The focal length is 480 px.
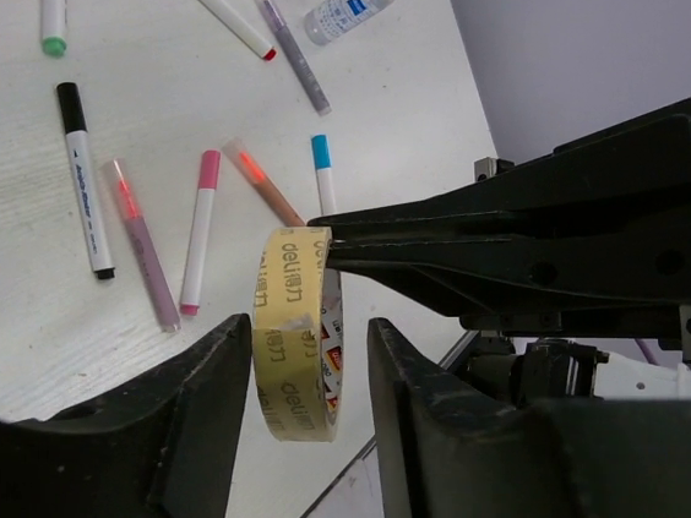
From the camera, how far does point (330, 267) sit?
0.17 m

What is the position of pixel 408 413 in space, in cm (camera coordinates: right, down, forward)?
(1.0, 2.5, 7.8)

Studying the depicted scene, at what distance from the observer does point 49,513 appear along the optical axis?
0.161 feet

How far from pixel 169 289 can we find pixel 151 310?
1.9cm

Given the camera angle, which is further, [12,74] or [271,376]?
[12,74]

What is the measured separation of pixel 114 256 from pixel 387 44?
373 millimetres

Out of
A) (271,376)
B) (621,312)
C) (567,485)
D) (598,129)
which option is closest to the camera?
(567,485)

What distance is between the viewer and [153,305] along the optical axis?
1.053 feet

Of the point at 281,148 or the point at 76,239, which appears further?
the point at 281,148

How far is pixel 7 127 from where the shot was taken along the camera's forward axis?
0.27 metres

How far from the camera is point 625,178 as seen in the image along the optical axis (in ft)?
0.48

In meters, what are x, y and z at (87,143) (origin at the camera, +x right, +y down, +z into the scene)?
(-0.160, -0.071, 0.291)

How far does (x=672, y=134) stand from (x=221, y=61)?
0.33m

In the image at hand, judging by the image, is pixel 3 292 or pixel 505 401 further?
pixel 505 401

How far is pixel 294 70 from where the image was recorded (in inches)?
16.86

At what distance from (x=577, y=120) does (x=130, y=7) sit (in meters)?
0.56

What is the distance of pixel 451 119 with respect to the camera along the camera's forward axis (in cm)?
60.3

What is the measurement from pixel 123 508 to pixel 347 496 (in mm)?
411

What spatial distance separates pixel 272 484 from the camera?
37.5 cm

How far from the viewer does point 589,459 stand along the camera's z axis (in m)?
0.03

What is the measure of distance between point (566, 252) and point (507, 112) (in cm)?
60.7

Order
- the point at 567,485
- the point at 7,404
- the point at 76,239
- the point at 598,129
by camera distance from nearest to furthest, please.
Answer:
the point at 567,485
the point at 7,404
the point at 76,239
the point at 598,129

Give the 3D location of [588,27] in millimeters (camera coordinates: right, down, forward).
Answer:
(295, -281, 600)
